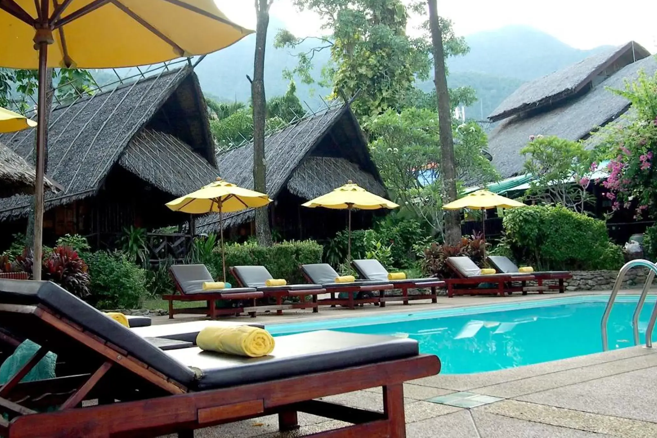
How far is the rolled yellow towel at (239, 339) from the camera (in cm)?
237.3
